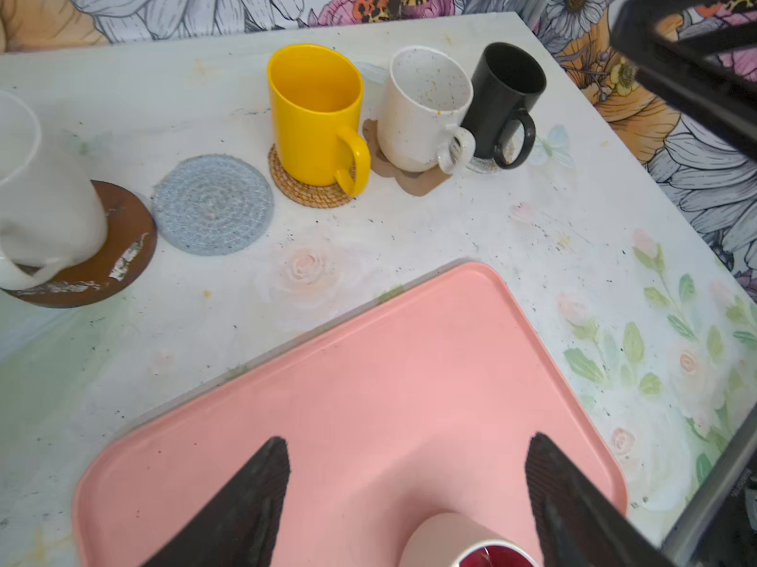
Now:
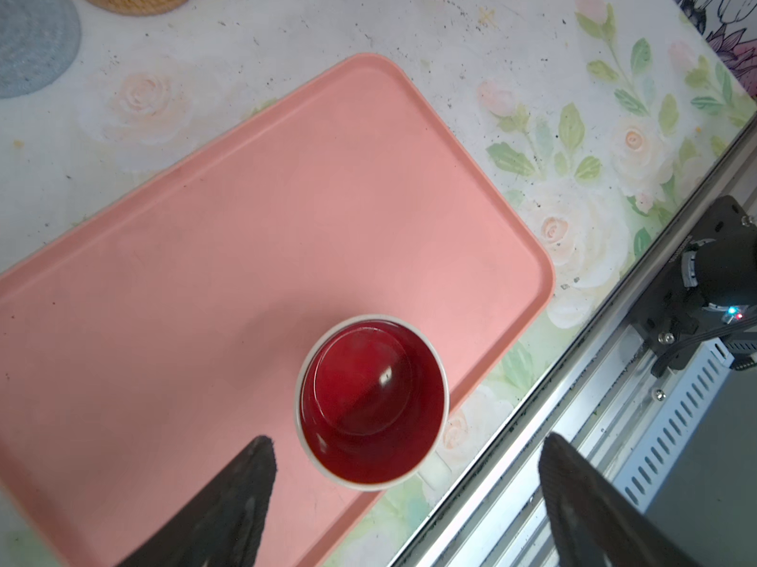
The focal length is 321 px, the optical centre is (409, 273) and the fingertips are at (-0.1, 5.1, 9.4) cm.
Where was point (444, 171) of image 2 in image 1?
[529, 369]
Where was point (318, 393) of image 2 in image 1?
out of view
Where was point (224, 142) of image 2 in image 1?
[360, 318]
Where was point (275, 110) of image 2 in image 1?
[404, 297]
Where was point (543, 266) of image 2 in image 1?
[616, 481]
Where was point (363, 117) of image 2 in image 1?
[467, 311]
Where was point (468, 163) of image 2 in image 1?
[549, 364]
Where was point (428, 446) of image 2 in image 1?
out of view
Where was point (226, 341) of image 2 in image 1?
[330, 513]
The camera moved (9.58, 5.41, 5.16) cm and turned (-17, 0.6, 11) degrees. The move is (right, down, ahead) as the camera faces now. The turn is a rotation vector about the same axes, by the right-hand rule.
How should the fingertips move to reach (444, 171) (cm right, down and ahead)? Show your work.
Match in image 1: (529, 369)
Lens distortion: small
Without the rotation = (529, 369) rotated by (17, -0.6, -11) degrees = (528, 248)
Disparity in x = 528 - 444 = 84 px
Pixels from centre = 528 - 409 = 119 px
Depth = (focal length × move right - pixels from centre × move ahead) / disparity = (321 × 9.58 - 119 × 5.16) / 84 = (3075.18 - 614.04) / 84 = 2461.14 / 84 = 29.3 cm
Right of the camera ≈ 3.2 cm
Down from the camera ≈ -8.7 cm
From the fingertips = (right, down, depth) - fingertips = (3.2, -8.7, 29.3) - (-0.1, 5.1, 9.4) = (3.3, -13.8, 19.9) cm
Between the fingers? no
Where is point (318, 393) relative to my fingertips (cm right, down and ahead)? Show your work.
Match in image 1: out of view, so can't triangulate
Depth ≈ 23.4 cm
Right of the camera ≈ -6.6 cm
Down from the camera ≈ 8.2 cm
From the fingertips = (right, down, depth) - fingertips = (-6.6, 8.2, 23.4) - (-0.1, 5.1, 9.4) = (-6.5, 3.1, 14.0) cm
Between the fingers? no
